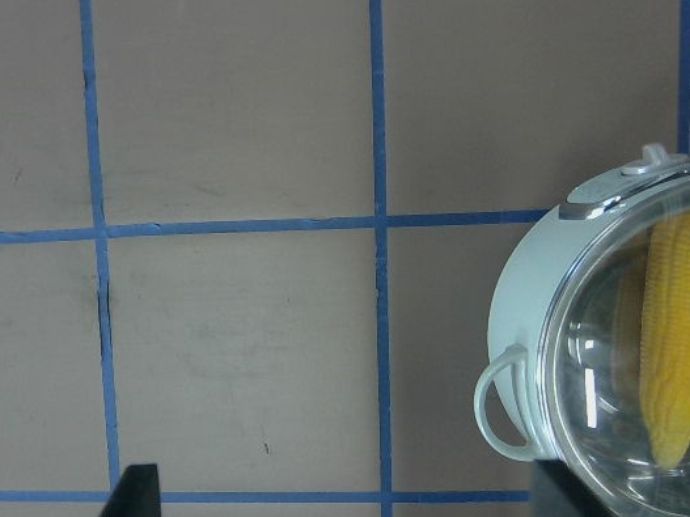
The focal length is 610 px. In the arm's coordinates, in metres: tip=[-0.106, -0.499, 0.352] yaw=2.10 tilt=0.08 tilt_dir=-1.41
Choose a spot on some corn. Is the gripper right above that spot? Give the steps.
Corn: pixel (674, 309)
Spot straight below the gripper: (339, 294)
Error right in the image ≈ 0.223 m
Error up in the image ≈ 0.001 m
Image right, in the arm's axes = (cos(yaw), sin(yaw)) = (cos(2.10), sin(2.10)) = (-0.505, 0.863)
Image up, in the arm's axes = (-sin(yaw), cos(yaw)) = (-0.863, -0.505)
Move = error right * image right + error up * image up = 0.223 * (-0.505, 0.863) + 0.001 * (-0.863, -0.505) = (-0.113, 0.192) m
Target = tip + move = (-0.106, -0.499) + (-0.113, 0.192) = (-0.219, -0.307) m
Distance to move = sqrt((-0.113)^2 + 0.192^2) = 0.223 m
Lined up (within 0.02 m)? 0.223 >= 0.02, so no
